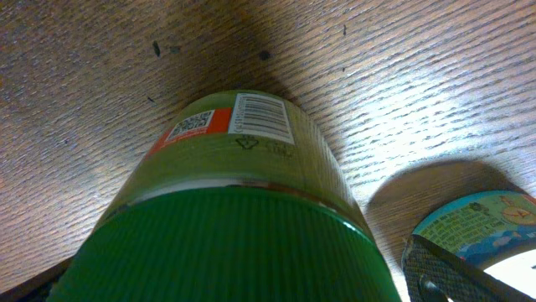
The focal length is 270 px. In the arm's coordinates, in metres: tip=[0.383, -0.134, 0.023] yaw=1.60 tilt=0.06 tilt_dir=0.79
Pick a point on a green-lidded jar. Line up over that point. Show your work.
Green-lidded jar: at (237, 166)
Spot straight below the gripper: (262, 197)
Gap right in the image ≈ -0.006 m
Gap up in the image ≈ 0.048 m
Image right, in the arm's axes = (cos(yaw), sin(yaw)) = (cos(1.60), sin(1.60)) = (-0.029, 1.000)
Image up, in the arm's axes = (-sin(yaw), cos(yaw)) = (-1.000, -0.029)
Move = gap right * image right + gap up * image up = -0.006 * (-0.029, 1.000) + 0.048 * (-1.000, -0.029) = (-0.048, -0.007) m
Goal = tip + move = (0.383, -0.134) + (-0.048, -0.007) = (0.335, -0.141) m
Distance to move = sqrt((-0.048)^2 + (-0.007)^2) = 0.049 m
Already lined up (within 0.02 m)? 0.049 >= 0.02, so no
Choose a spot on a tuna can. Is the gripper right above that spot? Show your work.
Tuna can: at (481, 226)
Spot straight below the gripper: (262, 197)
Gap right in the image ≈ 0.089 m
Gap up in the image ≈ -0.004 m
Image right, in the arm's axes = (cos(yaw), sin(yaw)) = (cos(1.60), sin(1.60)) = (-0.029, 1.000)
Image up, in the arm's axes = (-sin(yaw), cos(yaw)) = (-1.000, -0.029)
Move = gap right * image right + gap up * image up = 0.089 * (-0.029, 1.000) + (-0.004) * (-1.000, -0.029) = (0.001, 0.089) m
Goal = tip + move = (0.383, -0.134) + (0.001, 0.089) = (0.384, -0.045) m
Distance to move = sqrt(0.001^2 + 0.089^2) = 0.089 m
Lined up (within 0.02 m)? 0.089 >= 0.02, so no
